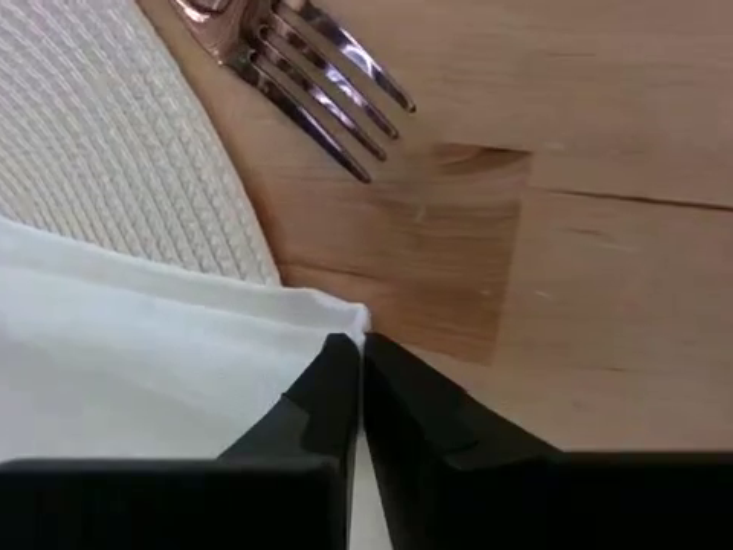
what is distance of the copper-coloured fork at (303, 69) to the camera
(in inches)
4.2
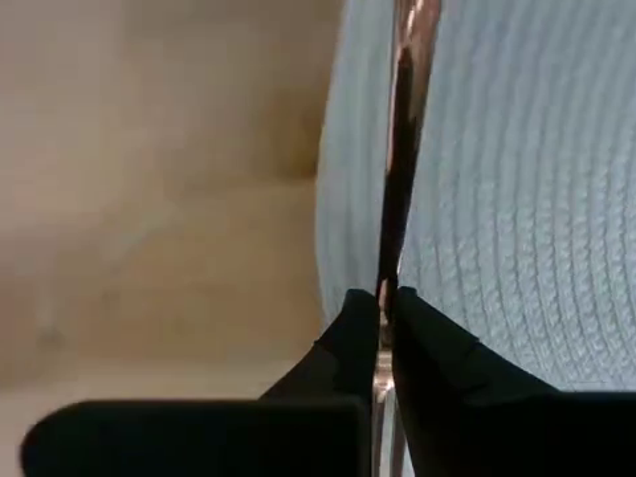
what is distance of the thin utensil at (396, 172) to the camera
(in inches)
4.4
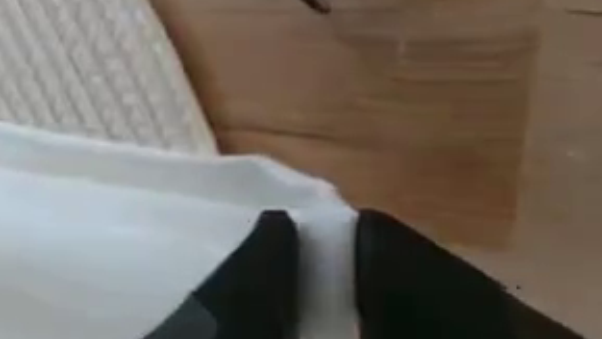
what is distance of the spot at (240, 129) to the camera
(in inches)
4.8
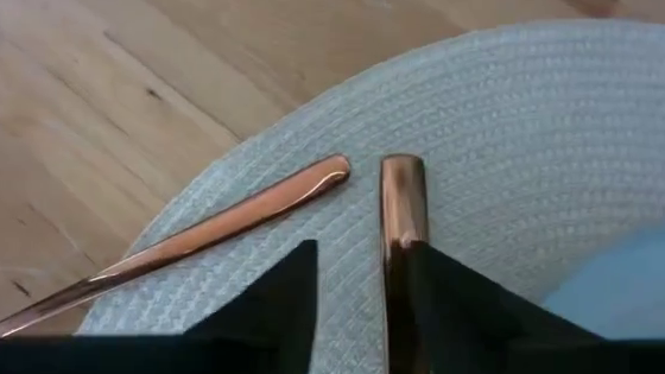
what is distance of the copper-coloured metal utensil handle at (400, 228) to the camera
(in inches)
4.7
